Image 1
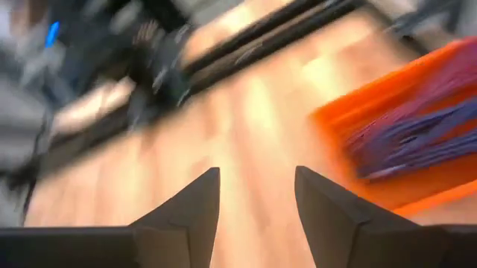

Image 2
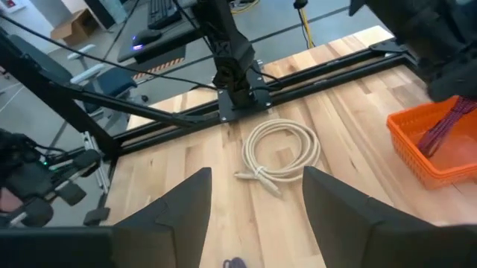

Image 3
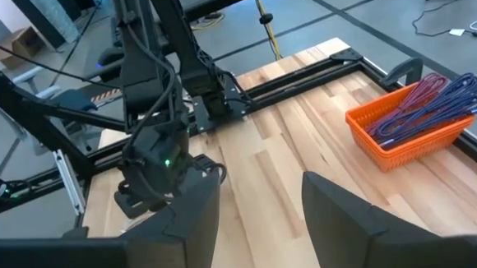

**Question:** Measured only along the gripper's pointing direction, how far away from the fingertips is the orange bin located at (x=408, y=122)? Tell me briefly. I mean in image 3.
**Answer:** Close to 324 mm.

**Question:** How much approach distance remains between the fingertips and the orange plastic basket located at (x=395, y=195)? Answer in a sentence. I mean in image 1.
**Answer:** I'd say 81 mm.

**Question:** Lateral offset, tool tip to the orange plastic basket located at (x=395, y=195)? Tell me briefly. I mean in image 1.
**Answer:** 127 mm to the right or so.

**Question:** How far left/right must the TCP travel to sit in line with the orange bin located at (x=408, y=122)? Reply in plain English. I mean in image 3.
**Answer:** 272 mm to the right to line up with the orange bin located at (x=408, y=122).

